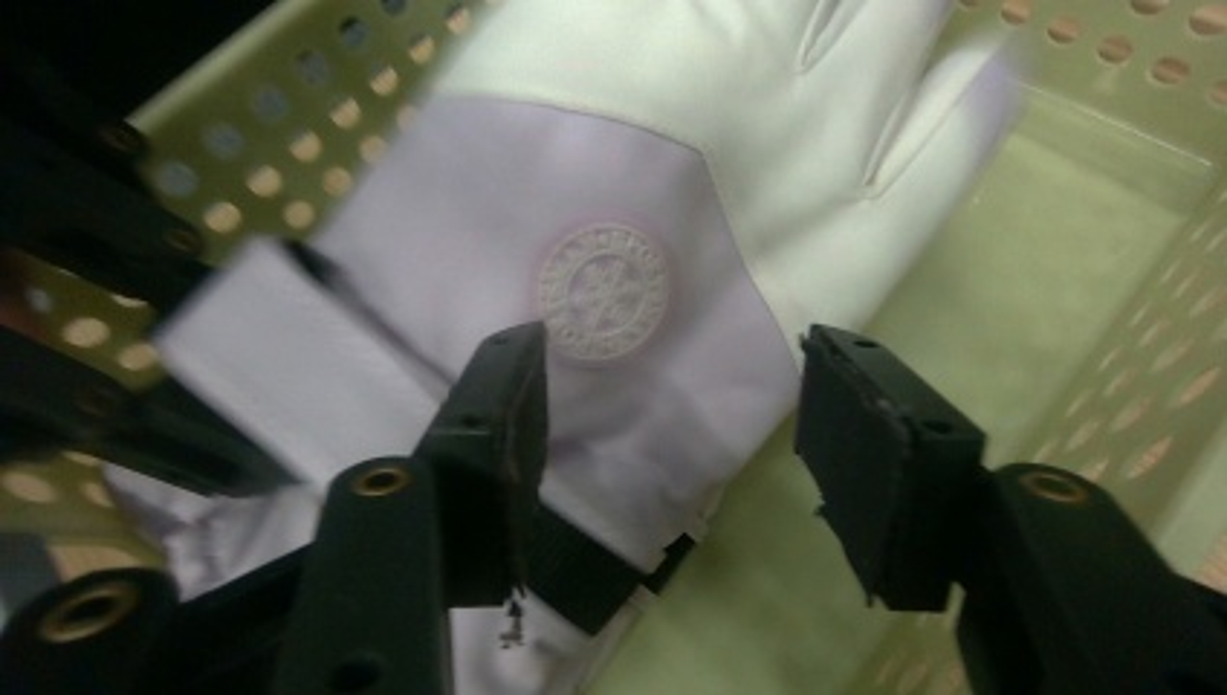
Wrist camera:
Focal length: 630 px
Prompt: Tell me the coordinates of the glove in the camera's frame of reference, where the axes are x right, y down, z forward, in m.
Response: (0.011, -0.031, 0.117)

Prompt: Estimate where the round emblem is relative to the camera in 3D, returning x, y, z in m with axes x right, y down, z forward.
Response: (-0.002, -0.010, 0.113)

